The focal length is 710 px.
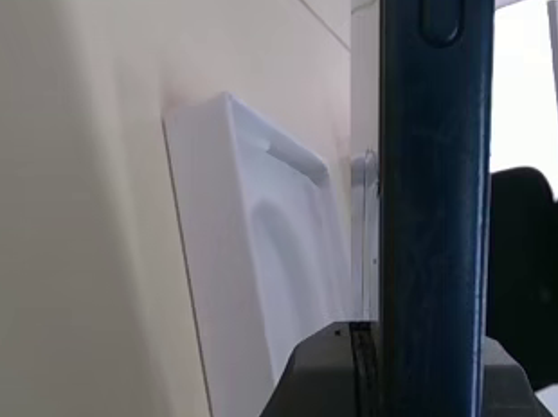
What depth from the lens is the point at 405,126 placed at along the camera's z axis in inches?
2.47

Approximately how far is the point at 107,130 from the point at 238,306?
0.216 ft

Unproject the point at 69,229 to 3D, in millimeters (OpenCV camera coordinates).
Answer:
(-53, 6, 186)

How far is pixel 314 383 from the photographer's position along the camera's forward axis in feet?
0.244

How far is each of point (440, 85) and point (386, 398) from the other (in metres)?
0.028

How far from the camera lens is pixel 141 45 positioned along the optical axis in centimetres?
24.4

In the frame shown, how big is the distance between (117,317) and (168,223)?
0.046 m

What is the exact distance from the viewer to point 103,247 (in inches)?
7.81

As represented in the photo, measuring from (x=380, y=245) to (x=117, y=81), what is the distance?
0.177m

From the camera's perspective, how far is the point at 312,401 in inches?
2.84

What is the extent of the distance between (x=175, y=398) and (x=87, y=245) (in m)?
0.056

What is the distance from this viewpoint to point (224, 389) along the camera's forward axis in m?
0.221

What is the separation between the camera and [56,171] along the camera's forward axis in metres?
0.187

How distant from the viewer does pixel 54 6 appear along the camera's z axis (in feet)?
0.671

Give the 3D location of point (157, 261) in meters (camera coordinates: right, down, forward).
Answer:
(-0.037, 0.017, 0.223)

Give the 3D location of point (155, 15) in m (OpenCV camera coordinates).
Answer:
(-0.043, -0.067, 0.260)

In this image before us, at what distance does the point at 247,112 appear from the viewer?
0.830ft

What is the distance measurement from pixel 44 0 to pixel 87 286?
0.256ft
